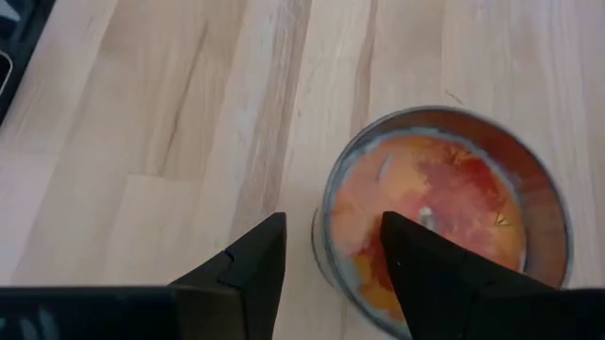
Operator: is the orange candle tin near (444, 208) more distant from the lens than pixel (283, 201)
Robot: no
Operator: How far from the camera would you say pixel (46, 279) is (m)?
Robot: around 0.163 meters
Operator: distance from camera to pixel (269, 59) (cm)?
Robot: around 19.4 centimeters
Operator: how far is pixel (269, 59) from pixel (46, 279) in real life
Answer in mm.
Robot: around 178 millimeters
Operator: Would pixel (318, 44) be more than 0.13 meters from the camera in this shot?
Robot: yes
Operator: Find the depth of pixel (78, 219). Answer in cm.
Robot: around 17.1 centimeters
